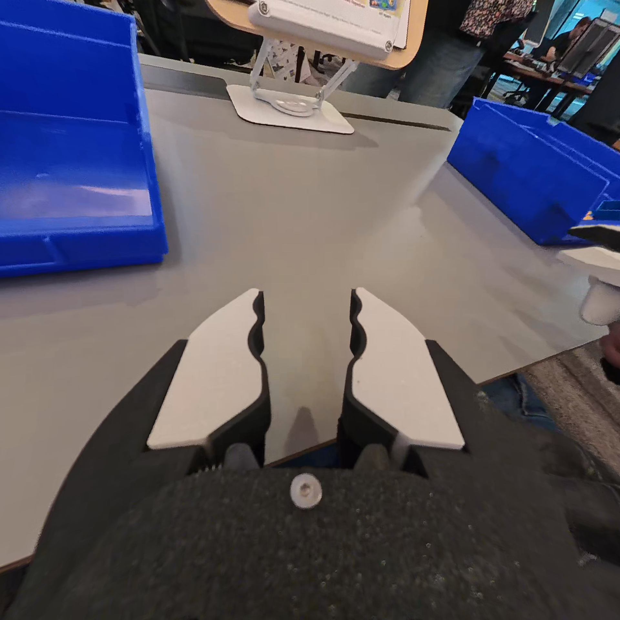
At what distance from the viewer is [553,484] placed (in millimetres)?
253

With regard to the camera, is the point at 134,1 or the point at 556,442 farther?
the point at 134,1

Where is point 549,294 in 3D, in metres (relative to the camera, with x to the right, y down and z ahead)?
(0.303, -0.020, 0.329)

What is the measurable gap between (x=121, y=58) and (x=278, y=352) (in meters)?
0.39

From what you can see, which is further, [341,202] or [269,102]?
[269,102]

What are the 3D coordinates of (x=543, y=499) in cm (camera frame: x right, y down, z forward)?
(4.6, 3.7, 5.1)

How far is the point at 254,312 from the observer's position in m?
0.11

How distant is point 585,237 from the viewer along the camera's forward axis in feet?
0.81

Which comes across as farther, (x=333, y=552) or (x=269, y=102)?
(x=269, y=102)

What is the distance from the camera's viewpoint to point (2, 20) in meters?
0.25

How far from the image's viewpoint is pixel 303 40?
360 mm

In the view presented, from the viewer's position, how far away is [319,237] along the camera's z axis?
0.969 feet

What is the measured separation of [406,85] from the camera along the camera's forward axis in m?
0.99

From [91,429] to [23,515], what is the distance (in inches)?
1.57

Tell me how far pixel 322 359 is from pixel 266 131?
41.0 centimetres

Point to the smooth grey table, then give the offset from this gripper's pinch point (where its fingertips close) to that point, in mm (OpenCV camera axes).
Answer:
(302, 208), offset (-9, -117, 180)

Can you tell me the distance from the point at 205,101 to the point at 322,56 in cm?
498.5

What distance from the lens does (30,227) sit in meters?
0.15
